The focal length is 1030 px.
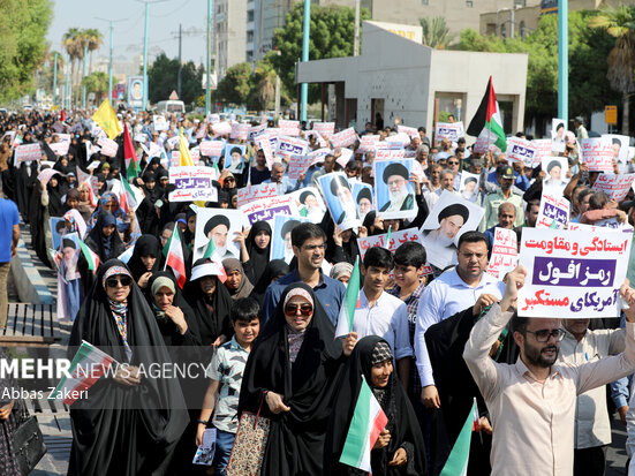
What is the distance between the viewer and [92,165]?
17694 mm

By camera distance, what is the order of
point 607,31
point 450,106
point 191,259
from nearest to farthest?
point 191,259
point 450,106
point 607,31

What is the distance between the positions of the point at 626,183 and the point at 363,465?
27.4 ft

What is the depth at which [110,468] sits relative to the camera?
19.3 ft

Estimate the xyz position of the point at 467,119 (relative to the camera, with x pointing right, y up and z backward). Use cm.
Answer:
(443, 351, -3054)

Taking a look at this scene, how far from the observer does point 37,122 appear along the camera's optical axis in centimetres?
4955

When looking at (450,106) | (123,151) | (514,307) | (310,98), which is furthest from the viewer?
(310,98)

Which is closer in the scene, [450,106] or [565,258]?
[565,258]

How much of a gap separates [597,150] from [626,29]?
3264cm

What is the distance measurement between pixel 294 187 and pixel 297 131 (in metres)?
6.57

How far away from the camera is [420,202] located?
35.9 ft

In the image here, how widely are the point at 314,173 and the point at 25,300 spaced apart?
4002 millimetres

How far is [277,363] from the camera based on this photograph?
207 inches

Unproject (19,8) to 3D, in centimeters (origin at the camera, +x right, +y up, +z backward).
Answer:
(-996, 765, -3452)

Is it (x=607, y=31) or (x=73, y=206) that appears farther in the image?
(x=607, y=31)

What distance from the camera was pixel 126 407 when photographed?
19.3 ft

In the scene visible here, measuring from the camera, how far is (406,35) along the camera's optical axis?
140 feet

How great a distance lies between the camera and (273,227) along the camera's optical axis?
8673 millimetres

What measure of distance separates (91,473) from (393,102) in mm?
28591

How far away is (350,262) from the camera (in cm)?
927

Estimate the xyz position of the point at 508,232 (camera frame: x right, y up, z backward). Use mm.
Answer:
(1381, 42, -7459)

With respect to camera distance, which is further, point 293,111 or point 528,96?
point 293,111

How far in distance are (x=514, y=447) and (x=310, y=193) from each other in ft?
19.6
